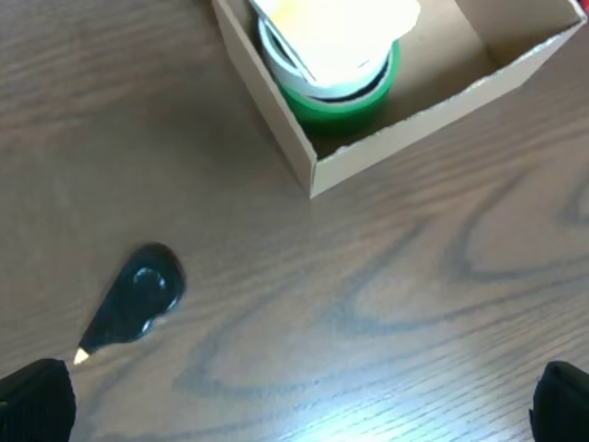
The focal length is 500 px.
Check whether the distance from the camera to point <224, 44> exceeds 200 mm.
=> Yes
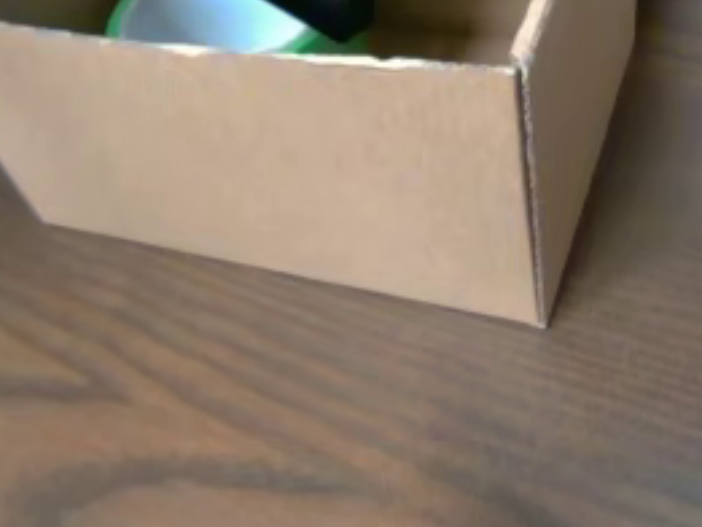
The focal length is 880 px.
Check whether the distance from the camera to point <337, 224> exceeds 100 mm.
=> Yes
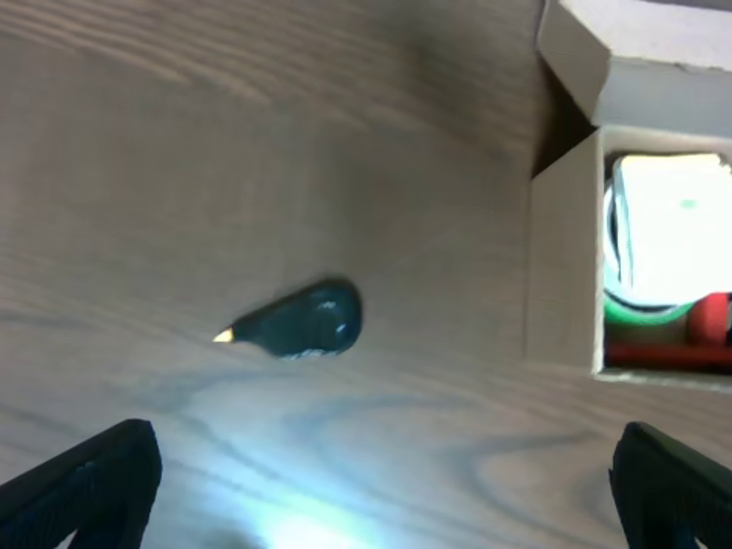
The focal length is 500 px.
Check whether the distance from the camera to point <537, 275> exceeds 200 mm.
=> Yes
